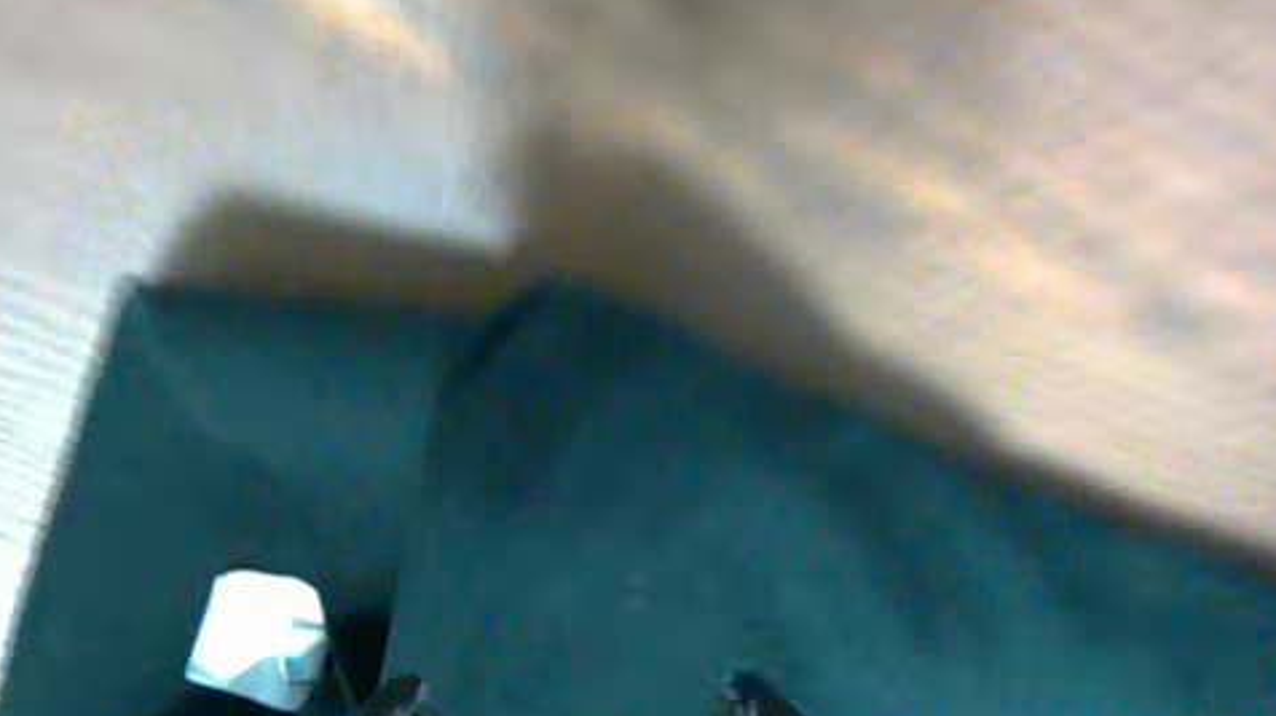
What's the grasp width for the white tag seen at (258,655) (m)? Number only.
0.028
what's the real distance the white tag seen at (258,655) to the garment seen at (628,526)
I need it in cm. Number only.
9.8
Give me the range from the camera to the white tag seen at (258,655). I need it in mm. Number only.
196
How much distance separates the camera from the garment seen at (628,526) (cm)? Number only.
15.2
